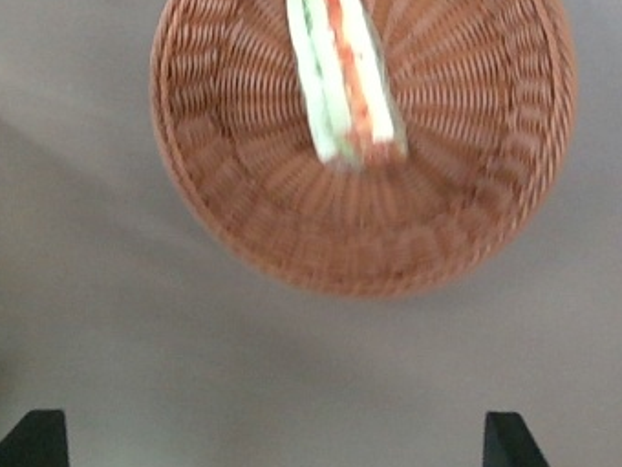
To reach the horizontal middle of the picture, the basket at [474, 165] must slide left.
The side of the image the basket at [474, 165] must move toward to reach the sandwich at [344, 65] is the left.
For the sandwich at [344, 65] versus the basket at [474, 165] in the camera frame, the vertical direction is up.
